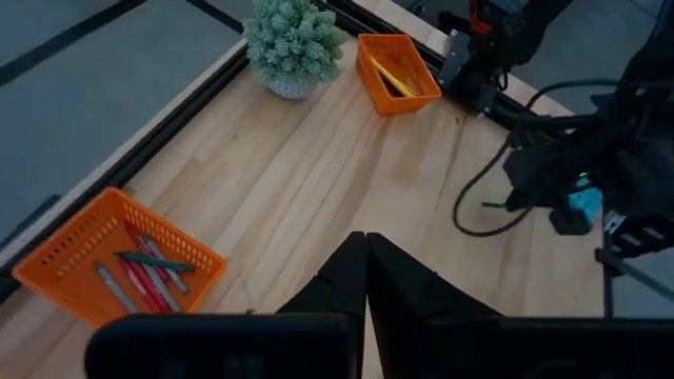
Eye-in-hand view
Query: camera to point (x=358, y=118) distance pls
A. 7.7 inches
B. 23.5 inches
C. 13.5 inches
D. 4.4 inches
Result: B.
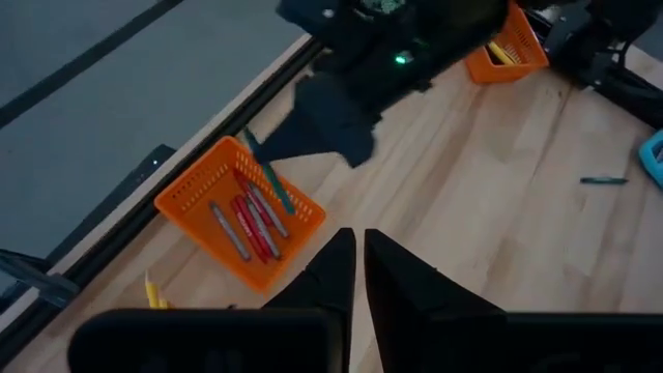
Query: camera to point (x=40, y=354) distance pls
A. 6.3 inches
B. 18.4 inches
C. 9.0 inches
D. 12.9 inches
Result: D.
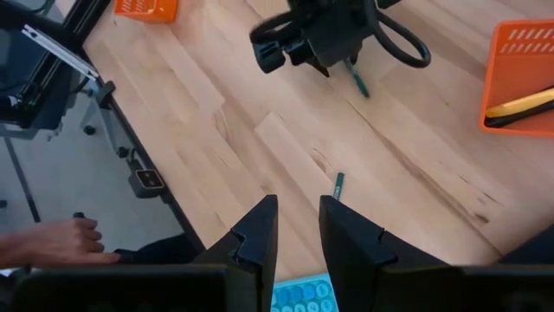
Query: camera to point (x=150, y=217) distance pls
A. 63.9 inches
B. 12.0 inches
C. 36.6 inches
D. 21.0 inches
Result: A.
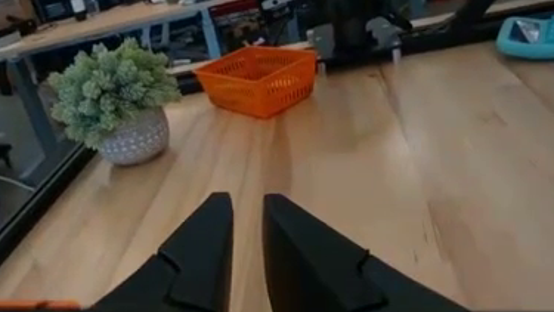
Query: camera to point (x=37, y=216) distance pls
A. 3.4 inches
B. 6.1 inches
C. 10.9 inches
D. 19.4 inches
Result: D.
